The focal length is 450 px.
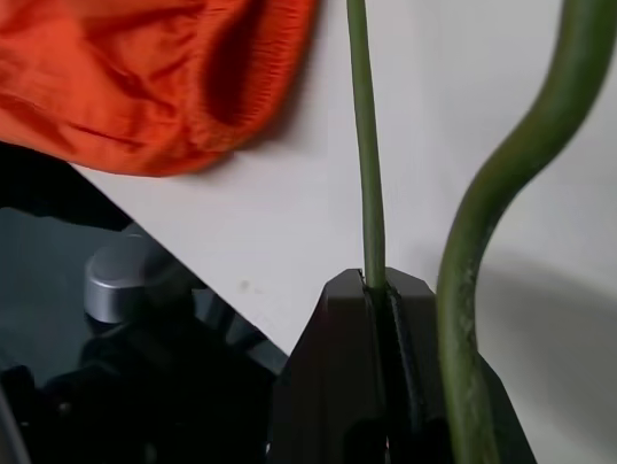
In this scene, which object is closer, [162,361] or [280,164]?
[280,164]

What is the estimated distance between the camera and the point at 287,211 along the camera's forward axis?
165 mm

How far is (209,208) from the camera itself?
188 mm

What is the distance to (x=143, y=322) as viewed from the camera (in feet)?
1.349

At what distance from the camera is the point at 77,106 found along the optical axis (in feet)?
0.628

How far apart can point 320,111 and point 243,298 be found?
80mm

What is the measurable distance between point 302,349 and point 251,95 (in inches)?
4.39

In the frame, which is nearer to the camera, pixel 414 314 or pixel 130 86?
pixel 414 314

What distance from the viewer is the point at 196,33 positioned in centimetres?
16.2

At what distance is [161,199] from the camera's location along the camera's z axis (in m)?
0.206

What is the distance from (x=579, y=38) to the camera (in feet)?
0.152

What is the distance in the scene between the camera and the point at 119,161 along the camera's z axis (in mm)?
175

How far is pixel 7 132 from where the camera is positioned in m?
0.209

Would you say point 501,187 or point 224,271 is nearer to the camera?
point 501,187

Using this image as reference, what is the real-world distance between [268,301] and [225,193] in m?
0.046

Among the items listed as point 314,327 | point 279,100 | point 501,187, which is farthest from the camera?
point 279,100

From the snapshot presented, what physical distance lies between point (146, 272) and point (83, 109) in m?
0.246

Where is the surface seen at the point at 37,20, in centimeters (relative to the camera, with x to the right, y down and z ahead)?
(-12.1, -9.4, 20.4)

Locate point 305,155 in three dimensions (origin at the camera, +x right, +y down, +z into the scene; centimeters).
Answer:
(-0.1, -2.6, 15.7)

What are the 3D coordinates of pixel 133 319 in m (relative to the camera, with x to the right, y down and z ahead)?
(-0.157, 0.079, 0.410)

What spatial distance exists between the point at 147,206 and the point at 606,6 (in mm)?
198

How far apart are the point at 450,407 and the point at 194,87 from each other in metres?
0.132

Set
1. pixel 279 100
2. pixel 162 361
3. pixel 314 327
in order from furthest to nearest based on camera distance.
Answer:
pixel 162 361 → pixel 279 100 → pixel 314 327
